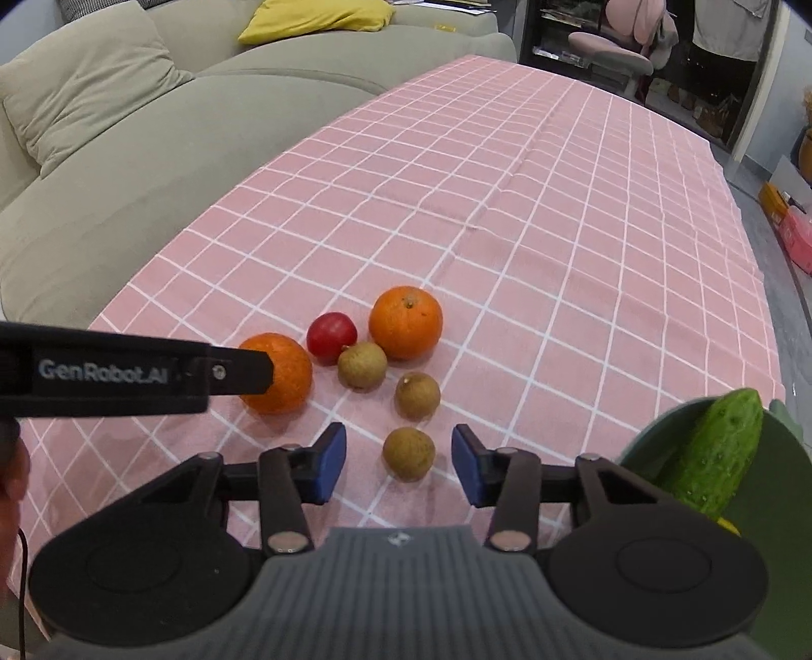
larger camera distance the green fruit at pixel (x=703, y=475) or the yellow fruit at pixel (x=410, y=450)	the yellow fruit
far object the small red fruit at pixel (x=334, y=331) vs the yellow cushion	the yellow cushion
